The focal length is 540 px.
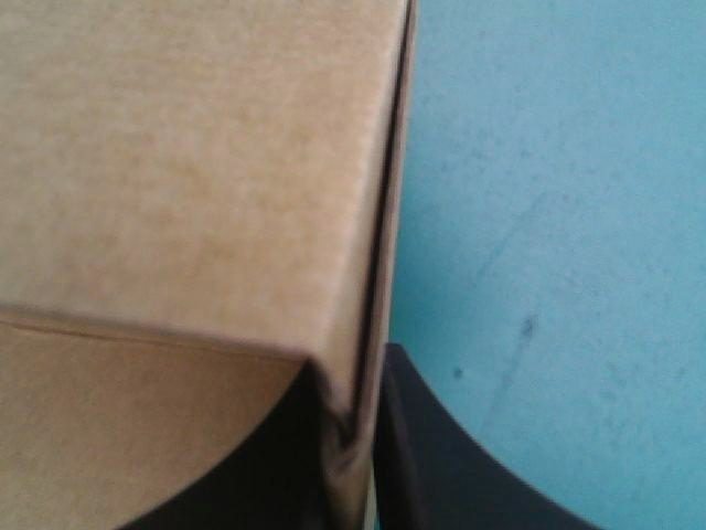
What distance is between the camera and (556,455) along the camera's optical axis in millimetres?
247

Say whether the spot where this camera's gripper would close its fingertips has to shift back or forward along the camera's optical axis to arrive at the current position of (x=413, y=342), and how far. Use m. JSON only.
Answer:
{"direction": "forward", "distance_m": 0.130}

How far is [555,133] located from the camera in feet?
0.804

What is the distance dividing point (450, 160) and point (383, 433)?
0.173 meters

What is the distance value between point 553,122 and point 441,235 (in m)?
0.070

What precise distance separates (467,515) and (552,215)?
0.668 ft

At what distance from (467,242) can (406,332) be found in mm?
50

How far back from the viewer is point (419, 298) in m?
0.252

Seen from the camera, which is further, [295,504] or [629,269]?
[629,269]

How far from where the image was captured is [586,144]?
9.61 inches

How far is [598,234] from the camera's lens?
9.62 inches

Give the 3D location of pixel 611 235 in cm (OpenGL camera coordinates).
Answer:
(11.6, 0.2, -24.4)

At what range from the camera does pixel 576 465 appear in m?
0.247

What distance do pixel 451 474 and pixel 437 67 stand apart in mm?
209

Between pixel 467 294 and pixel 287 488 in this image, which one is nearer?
pixel 287 488

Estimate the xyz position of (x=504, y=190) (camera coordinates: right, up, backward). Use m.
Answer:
(0.069, 0.022, -0.247)

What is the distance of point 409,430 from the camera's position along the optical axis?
8.4 centimetres

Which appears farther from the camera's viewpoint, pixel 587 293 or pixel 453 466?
pixel 587 293

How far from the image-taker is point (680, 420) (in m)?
0.243

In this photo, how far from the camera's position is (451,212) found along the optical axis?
250 mm

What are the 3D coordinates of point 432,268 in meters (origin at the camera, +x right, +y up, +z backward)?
(0.037, -0.014, -0.251)

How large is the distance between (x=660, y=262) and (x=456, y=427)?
0.198 metres

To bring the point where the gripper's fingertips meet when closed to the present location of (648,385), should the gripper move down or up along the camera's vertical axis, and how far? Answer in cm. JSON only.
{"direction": "down", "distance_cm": 3.3}

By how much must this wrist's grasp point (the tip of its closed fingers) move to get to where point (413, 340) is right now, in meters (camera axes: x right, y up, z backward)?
(0.027, -0.015, -0.130)

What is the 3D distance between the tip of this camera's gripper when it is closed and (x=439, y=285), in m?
0.135
